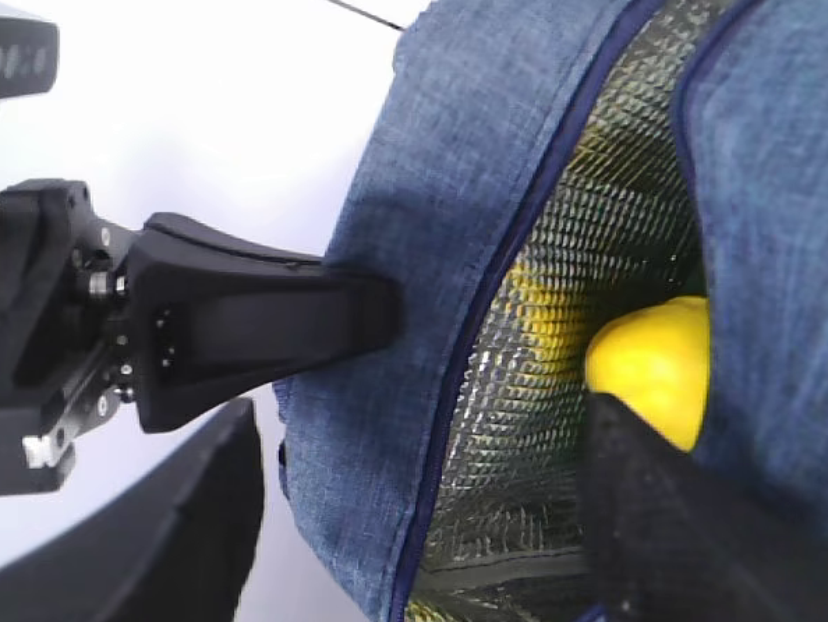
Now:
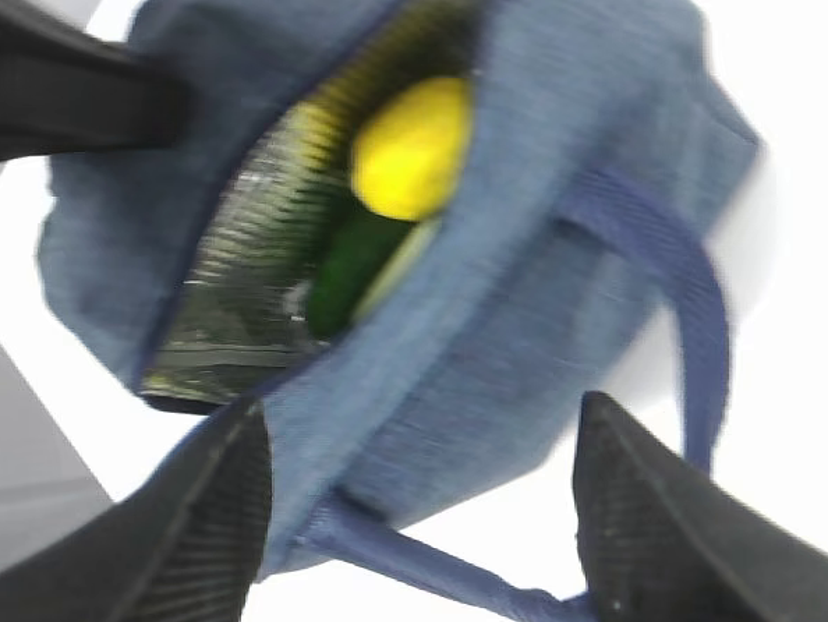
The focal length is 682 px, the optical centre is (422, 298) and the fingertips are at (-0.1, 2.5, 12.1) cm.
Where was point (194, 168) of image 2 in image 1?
[420, 363]
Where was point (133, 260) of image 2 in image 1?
[374, 477]
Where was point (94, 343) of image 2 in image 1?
[347, 580]
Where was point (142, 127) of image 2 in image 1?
[354, 334]
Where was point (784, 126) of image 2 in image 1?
out of view
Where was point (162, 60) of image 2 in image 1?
[354, 263]
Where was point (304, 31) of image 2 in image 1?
[484, 192]
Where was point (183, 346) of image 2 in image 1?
[463, 562]
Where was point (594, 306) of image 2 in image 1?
out of view
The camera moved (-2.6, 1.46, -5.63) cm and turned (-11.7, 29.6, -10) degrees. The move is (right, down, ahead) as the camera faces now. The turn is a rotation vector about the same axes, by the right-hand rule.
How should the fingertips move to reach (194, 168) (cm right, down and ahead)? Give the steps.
Same point in image 1: (420, 363)
Lens distortion: small
Without the rotation = (420, 363) rotated by (11.7, -29.6, 10) degrees = (32, 183)
Shift in x = 32 - 194 = -162 px
Pixels from centre = 32 - 422 = -390 px
Depth = (focal length * move right - pixels from centre * move ahead) / shift = (682 * (-2.6) - (-390) * (-5.63)) / (-162) = (-1773.2 - 2195.7) / (-162) = -3968.9 / (-162) = 24.5 cm
Right of the camera = (x - centre x) * depth / focal length = (194 - 422) * 24.5 / 682 = -8.2 cm
Down from the camera = (y - centre y) * depth / focal length = (168 - 298) * 24.5 / 682 = -4.7 cm
From the fingertips = (right, down, depth) - fingertips = (-8.2, -4.7, 24.5) - (-0.1, 2.5, 12.1) = (-8.1, -7.2, 12.4) cm
Between the fingers? no
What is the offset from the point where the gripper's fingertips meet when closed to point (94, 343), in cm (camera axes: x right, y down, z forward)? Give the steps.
Same point in image 1: (347, 580)
Lens distortion: small
Without the rotation = (347, 580) rotated by (11.7, -29.6, 10) degrees = (-99, 417)
Shift in x = -99 - 94 = -193 px
Pixels from centre = -99 - 422 = -521 px
Depth = (focal length * move right - pixels from centre * move ahead) / shift = (682 * (-2.6) - (-521) * (-5.63)) / (-193) = (-1773.2 - 2933.23) / (-193) = -4706.43 / (-193) = 24.4 cm
Right of the camera = (x - centre x) * depth / focal length = (94 - 422) * 24.4 / 682 = -11.7 cm
Down from the camera = (y - centre y) * depth / focal length = (343 - 298) * 24.4 / 682 = 1.6 cm
From the fingertips = (right, down, depth) - fingertips = (-11.7, 1.6, 24.4) - (-0.1, 2.5, 12.1) = (-11.6, -0.9, 12.3) cm
Between the fingers? no
